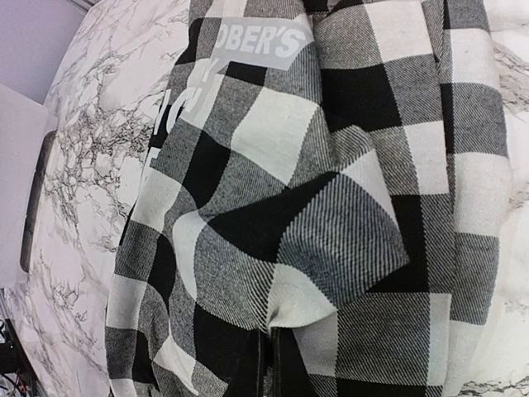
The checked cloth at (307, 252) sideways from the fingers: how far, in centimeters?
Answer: 1.5cm to the right
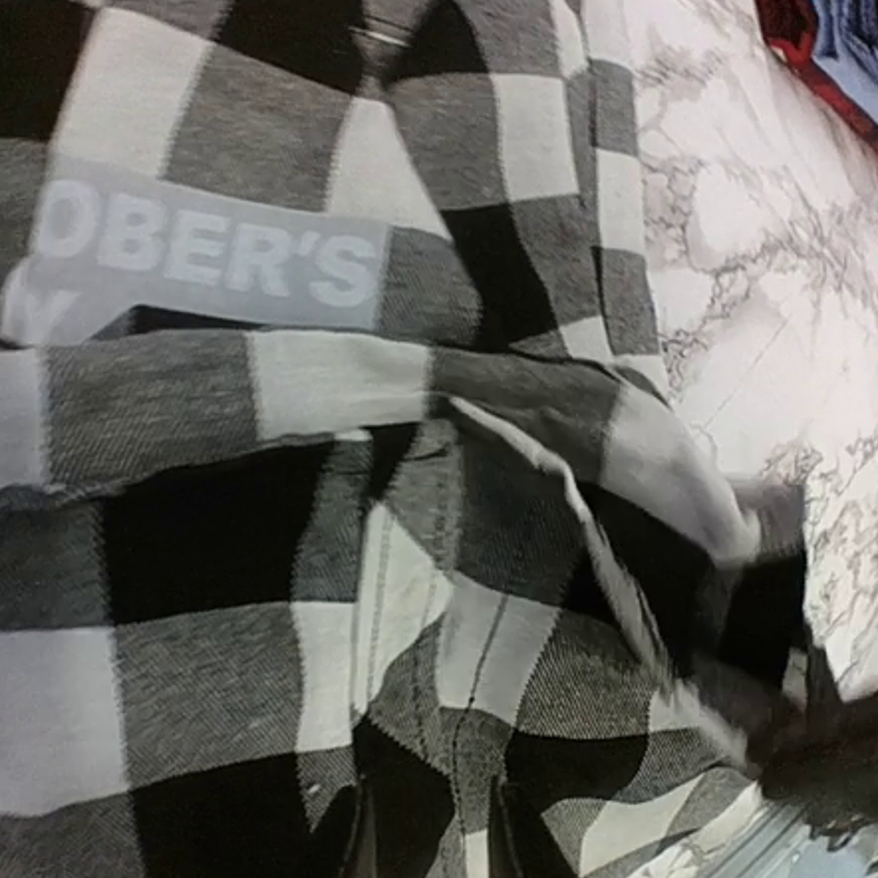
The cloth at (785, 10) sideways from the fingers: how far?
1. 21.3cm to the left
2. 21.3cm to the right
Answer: 2
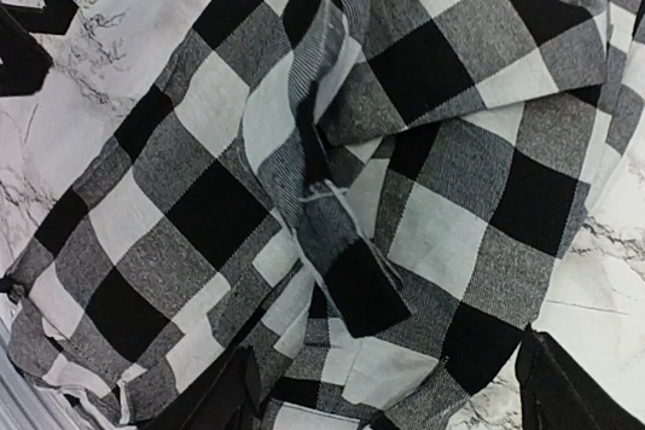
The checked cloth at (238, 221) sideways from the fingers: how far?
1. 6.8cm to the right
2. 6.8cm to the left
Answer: 2
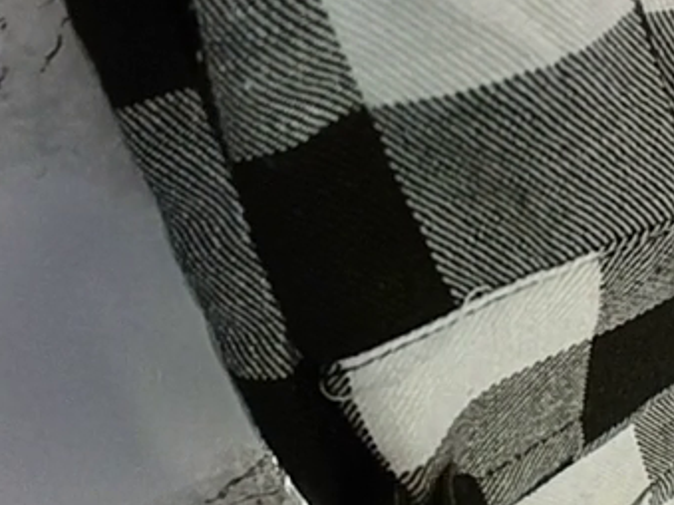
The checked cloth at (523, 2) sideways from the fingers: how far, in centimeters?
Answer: 1.2cm to the right
